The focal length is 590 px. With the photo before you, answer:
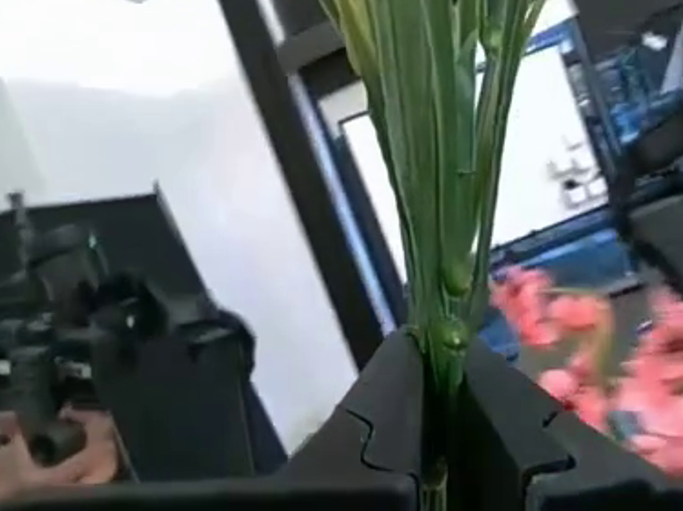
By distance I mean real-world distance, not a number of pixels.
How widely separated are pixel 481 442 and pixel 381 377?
17mm

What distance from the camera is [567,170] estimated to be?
116.49 inches

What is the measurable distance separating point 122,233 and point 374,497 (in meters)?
2.758

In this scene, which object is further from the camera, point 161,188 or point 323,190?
point 161,188

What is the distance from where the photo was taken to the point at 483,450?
0.238ft

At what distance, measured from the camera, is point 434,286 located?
96mm

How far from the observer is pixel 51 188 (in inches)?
102.42

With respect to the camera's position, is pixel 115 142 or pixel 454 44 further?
pixel 115 142

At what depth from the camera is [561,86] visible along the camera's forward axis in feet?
9.678

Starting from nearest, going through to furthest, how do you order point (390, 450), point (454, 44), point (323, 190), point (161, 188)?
point (390, 450)
point (454, 44)
point (323, 190)
point (161, 188)

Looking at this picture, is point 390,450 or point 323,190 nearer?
point 390,450

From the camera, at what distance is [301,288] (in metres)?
3.394

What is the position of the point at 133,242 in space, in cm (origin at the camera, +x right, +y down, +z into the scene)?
(-90.1, -5.6, 265.1)

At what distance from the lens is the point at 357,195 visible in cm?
314.1

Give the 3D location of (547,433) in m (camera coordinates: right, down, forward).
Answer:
(0.024, 0.020, 0.066)

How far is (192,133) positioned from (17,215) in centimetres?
120.3

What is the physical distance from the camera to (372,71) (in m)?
0.095

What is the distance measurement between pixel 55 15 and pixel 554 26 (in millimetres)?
2515

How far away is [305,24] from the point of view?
11.373 feet

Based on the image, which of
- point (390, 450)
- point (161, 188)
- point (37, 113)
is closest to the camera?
point (390, 450)

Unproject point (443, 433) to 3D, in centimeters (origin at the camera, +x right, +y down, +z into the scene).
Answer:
(1.6, 2.8, 9.0)

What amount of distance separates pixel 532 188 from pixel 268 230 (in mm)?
1449

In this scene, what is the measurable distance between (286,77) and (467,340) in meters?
0.551
